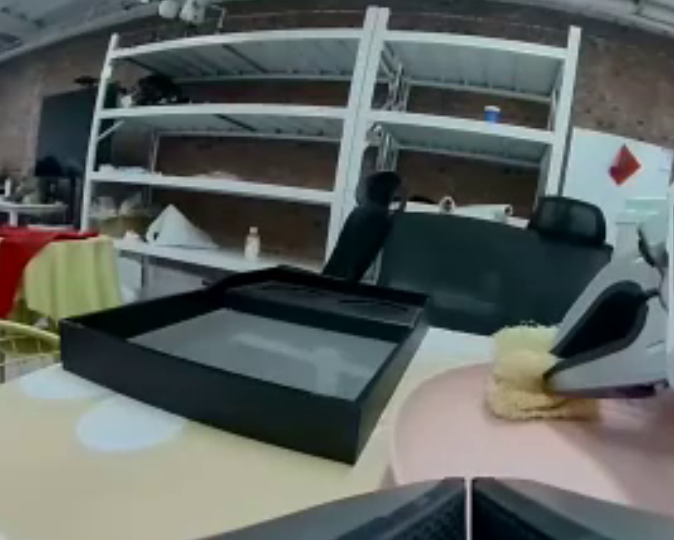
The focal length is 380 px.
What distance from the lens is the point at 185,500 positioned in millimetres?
153

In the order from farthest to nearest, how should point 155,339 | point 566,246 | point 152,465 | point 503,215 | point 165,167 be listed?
point 165,167
point 503,215
point 566,246
point 155,339
point 152,465

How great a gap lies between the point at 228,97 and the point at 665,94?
9.910 feet

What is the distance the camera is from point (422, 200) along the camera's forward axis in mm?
1900

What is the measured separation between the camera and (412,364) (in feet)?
1.119

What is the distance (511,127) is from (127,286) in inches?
115.98

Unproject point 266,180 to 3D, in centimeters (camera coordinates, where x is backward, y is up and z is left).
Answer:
(-275.8, 62.1, 50.4)

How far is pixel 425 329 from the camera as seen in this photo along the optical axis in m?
0.420

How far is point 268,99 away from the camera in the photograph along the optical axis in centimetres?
270.8

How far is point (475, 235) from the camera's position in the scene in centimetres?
128.4

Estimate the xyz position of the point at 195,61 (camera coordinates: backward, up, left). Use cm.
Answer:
(-255.7, 140.1, 102.4)

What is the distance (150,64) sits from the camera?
2681 mm

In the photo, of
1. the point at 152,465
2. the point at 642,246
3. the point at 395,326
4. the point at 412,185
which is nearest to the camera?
the point at 642,246

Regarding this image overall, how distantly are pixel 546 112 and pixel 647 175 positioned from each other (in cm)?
86.1

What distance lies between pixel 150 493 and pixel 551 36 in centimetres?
279.6

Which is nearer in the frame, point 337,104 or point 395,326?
point 395,326

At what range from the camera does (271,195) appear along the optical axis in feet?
7.016

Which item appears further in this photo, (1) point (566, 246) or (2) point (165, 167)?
(2) point (165, 167)

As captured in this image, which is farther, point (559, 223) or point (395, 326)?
point (559, 223)

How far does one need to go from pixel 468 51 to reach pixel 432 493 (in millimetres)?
2054

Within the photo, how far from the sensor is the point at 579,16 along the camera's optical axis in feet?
6.206

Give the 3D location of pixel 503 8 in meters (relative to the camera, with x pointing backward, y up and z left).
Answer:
(-2.089, 1.755, -0.966)

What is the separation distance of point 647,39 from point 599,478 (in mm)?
2872
